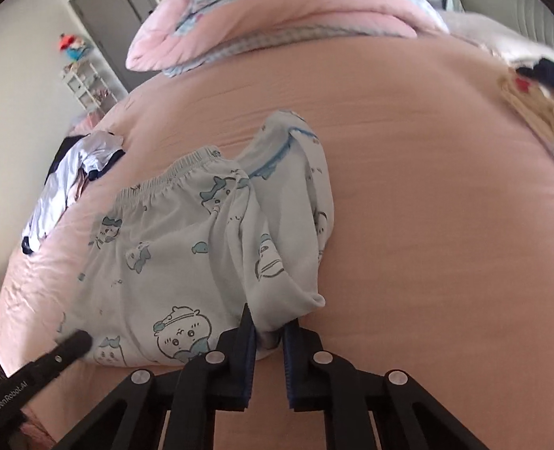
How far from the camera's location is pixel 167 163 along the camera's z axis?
30.1 cm

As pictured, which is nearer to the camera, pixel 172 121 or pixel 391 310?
pixel 391 310

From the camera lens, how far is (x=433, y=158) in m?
0.176

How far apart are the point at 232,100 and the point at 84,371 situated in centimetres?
41.9

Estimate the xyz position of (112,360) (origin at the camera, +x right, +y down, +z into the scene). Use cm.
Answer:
(-12.4, 9.9, 13.4)

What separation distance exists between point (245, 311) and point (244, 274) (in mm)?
20

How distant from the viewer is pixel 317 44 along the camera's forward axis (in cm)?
48.7

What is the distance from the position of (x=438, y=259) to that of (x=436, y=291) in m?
0.021

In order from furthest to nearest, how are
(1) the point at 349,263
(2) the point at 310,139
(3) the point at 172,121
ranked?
(3) the point at 172,121, (2) the point at 310,139, (1) the point at 349,263

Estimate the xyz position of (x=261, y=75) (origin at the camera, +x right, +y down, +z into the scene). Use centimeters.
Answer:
(-2.8, -29.4, 41.7)

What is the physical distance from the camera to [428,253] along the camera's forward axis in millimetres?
132

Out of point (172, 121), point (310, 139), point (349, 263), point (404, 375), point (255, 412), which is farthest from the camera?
point (172, 121)

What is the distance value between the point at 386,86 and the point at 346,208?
0.225 m

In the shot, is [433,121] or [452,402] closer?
[452,402]

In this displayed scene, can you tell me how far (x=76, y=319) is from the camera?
0.515 ft

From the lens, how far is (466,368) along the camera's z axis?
0.085 m

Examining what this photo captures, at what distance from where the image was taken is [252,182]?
179mm

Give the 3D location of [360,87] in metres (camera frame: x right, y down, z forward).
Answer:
(0.113, -0.188, 0.282)

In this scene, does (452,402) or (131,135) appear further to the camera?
(131,135)

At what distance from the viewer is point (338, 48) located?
1.408ft

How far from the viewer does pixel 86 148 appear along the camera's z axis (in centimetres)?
38.9

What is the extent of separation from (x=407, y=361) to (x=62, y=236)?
508mm

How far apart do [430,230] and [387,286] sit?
51 mm
